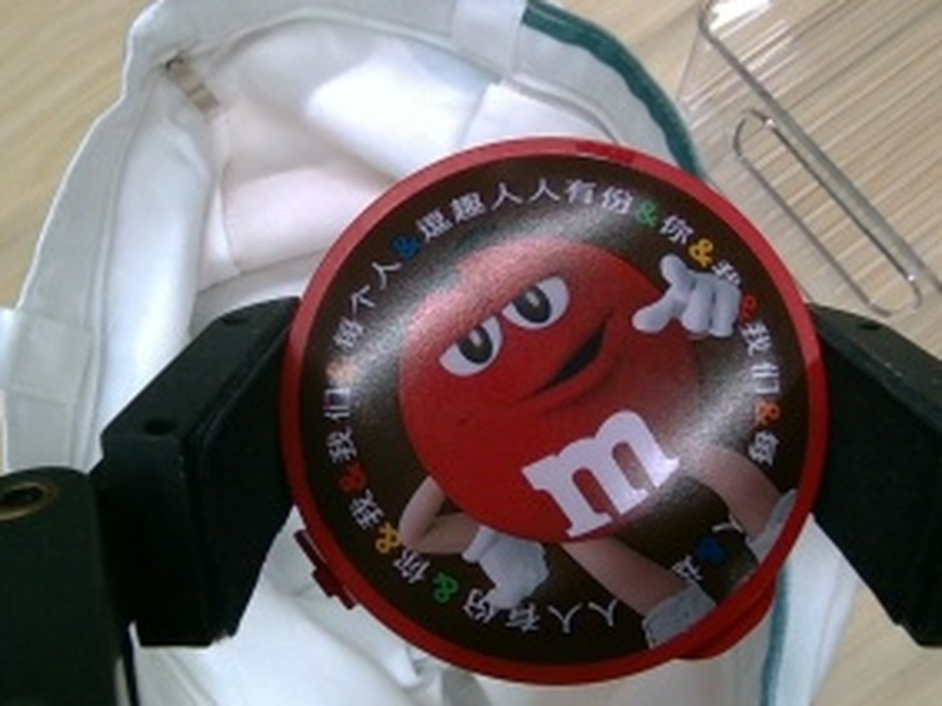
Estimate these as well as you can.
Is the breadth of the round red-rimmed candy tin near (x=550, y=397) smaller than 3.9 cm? no
